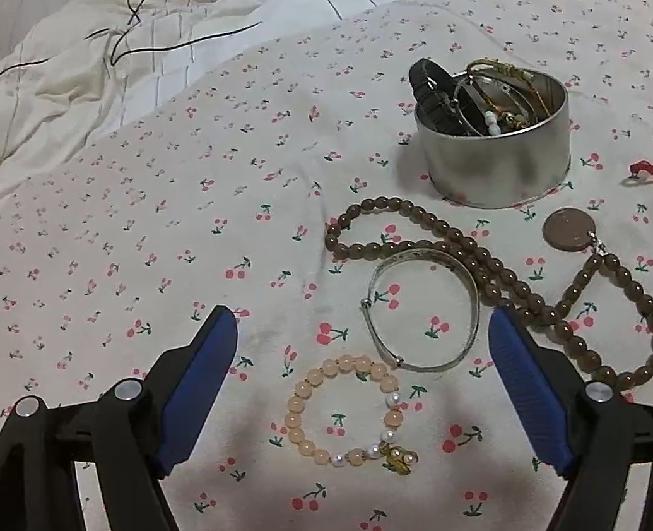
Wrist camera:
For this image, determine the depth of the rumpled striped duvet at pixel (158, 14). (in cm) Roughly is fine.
The depth is 54 cm.

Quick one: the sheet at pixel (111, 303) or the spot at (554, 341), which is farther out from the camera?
The sheet at pixel (111, 303) is the more distant one.

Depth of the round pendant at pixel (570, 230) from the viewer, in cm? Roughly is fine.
It's 15 cm away.

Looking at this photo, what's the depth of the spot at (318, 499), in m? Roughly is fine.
The camera is 0.14 m from the spot at (318, 499).

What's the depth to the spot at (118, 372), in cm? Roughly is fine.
Roughly 19 cm from the viewpoint.

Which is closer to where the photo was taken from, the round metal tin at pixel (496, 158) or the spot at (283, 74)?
The round metal tin at pixel (496, 158) sits closer.

